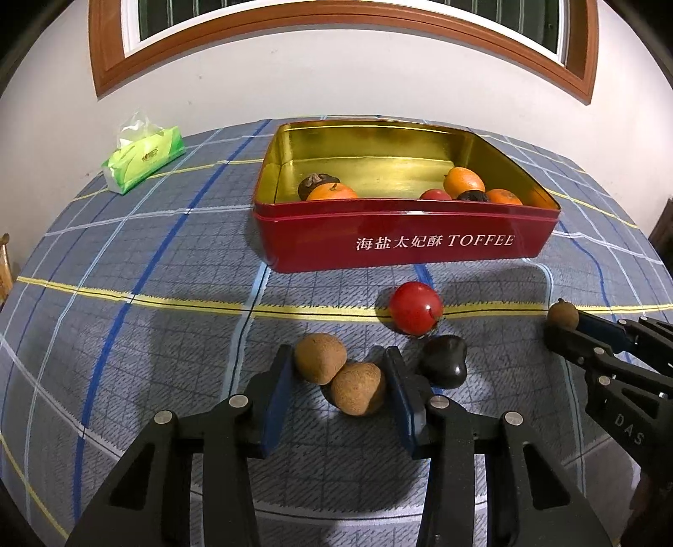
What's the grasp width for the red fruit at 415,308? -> 3 cm
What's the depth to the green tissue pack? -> 27 cm
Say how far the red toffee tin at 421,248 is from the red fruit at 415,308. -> 5 cm
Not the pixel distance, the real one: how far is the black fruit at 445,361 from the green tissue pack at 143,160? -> 44 cm
